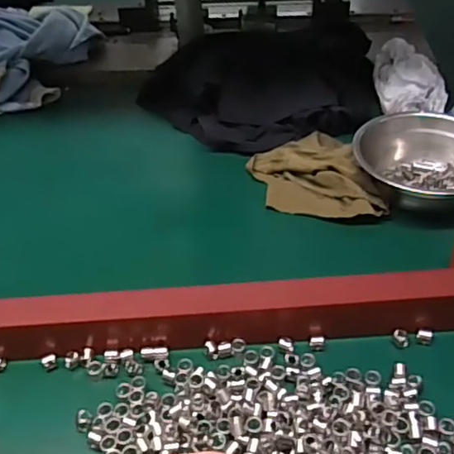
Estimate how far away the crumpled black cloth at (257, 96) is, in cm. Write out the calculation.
Opposite edges: (136, 102), (373, 80)
True size ≈ 26.2 cm
Apparent size = √((373 − 136)² + (102 − 80)²) = 238 px
Focal length ≈ 570 px
Depth = focal length × true size ÷ apparent size = 570 × 26.2 ÷ 238 = 62.7 cm
